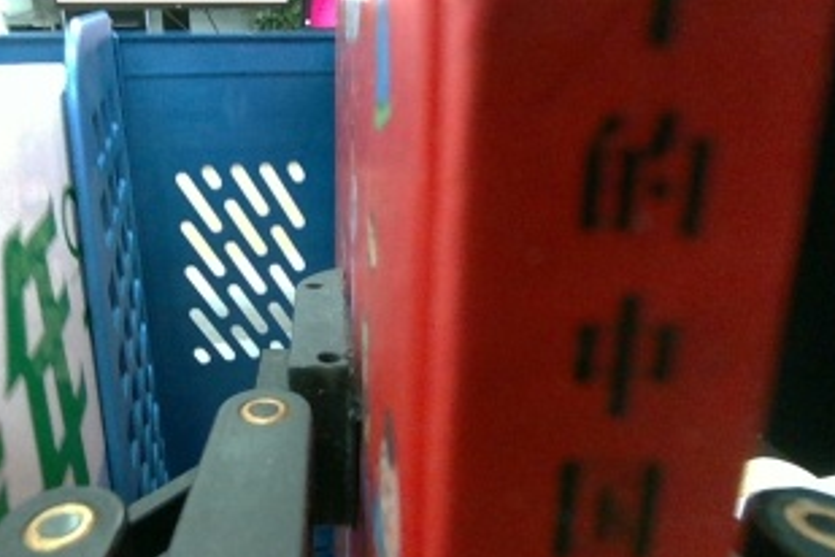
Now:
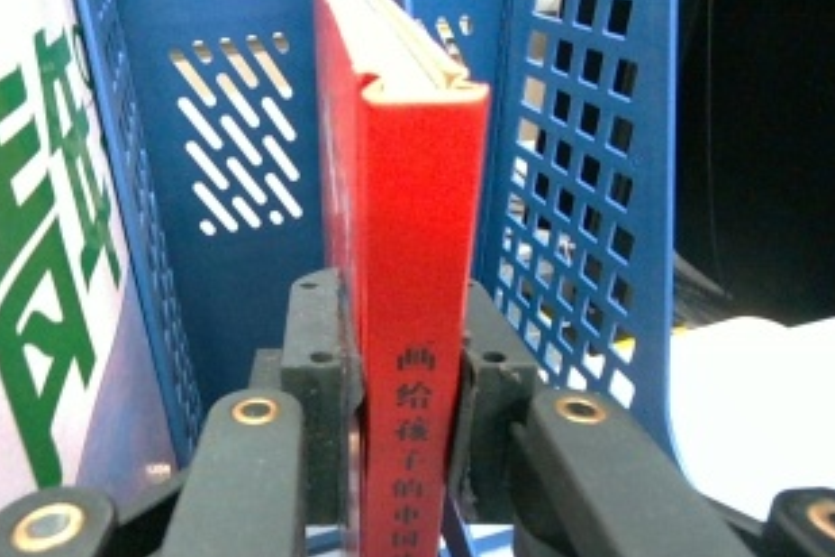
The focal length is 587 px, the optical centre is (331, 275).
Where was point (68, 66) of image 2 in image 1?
[52, 245]
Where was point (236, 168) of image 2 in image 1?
[238, 296]
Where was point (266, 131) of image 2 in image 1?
[273, 259]
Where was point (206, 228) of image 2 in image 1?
[201, 356]
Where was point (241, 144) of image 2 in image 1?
[246, 272]
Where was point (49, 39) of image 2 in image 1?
[29, 226]
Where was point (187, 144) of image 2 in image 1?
[187, 269]
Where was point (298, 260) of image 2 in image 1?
hidden
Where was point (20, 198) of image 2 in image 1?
out of view
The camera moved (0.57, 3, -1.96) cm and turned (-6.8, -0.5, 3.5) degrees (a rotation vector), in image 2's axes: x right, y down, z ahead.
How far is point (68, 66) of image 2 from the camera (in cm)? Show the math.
In image 1: (52, 245)
Lens distortion: small
With the camera's turn undone = (52, 245) rotated by (6.8, 0.5, -3.5) degrees = (52, 192)
Disparity in y = 192 - 66 = 126 px
Pixels from centre = 192 - 275 = -83 px
Depth = (focal length × move down - pixels from centre × move ahead) / disparity = (587 × 3 - (-83) × (-1.96)) / 126 = (1761 - 162.68) / 126 = 1598.32 / 126 = 12.7 cm
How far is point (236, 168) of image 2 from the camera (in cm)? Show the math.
In image 1: (238, 296)
Lens distortion: small
With the camera's turn undone = (238, 296) rotated by (6.8, 0.5, -3.5) degrees = (242, 232)
Disparity in y = 232 - 168 = 64 px
Pixels from centre = 232 - 275 = -43 px
Depth = (focal length × move down - pixels from centre × move ahead) / disparity = (587 × 3 - (-43) × (-1.96)) / 64 = (1761 - 84.28) / 64 = 1676.72 / 64 = 26.2 cm
